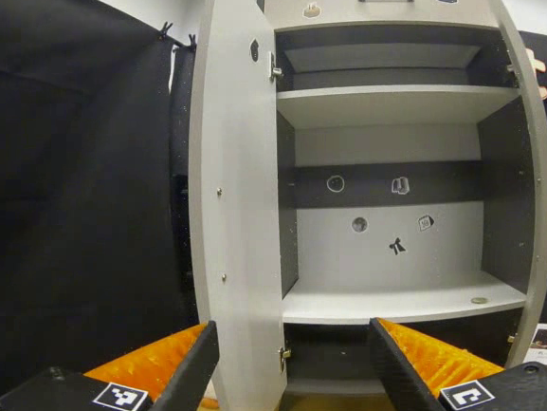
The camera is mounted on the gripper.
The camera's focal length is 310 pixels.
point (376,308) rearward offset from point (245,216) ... 14 centimeters.
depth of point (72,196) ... 80 centimeters.
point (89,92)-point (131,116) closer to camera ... Point (89,92).
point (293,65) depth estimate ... 69 centimeters.
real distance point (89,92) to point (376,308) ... 106 centimeters.
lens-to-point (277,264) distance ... 49 centimeters.
